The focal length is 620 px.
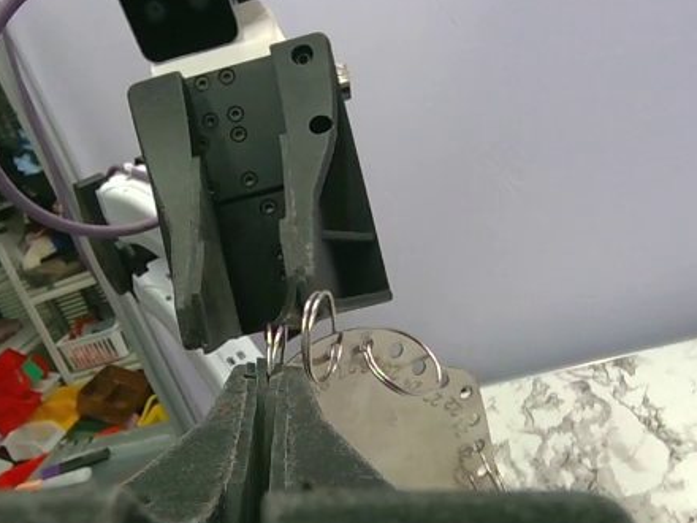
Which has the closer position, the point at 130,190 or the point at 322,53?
the point at 322,53

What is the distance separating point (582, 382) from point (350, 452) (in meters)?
0.652

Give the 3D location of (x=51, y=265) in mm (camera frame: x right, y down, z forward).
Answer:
(-1230, 15, 2484)

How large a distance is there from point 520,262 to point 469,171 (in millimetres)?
124

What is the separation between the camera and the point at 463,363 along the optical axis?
794 mm

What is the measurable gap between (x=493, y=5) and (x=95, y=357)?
2.369 meters

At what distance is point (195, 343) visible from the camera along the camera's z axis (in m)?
0.164

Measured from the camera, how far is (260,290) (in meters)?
0.231

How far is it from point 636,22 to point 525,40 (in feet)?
0.347

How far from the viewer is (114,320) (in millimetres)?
2603

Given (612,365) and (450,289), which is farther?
(450,289)

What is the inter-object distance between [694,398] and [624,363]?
96 millimetres

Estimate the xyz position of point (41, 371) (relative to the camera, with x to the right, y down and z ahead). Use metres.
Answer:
(-1.303, 0.467, 2.521)

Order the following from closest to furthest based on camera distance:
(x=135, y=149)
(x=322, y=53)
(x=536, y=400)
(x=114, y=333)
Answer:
(x=322, y=53) < (x=536, y=400) < (x=135, y=149) < (x=114, y=333)

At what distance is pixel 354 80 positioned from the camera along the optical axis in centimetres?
69.5

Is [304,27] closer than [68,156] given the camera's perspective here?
Yes

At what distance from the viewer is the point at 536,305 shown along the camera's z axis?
29.83 inches

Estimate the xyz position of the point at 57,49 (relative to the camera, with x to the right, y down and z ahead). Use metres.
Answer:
(-0.332, -0.242, 0.696)

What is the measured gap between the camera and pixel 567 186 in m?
0.709

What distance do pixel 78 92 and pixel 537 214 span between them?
0.547 metres

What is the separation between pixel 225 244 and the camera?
0.234 m

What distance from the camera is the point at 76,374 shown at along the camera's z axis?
2.596m

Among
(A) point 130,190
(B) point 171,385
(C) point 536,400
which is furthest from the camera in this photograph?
(B) point 171,385
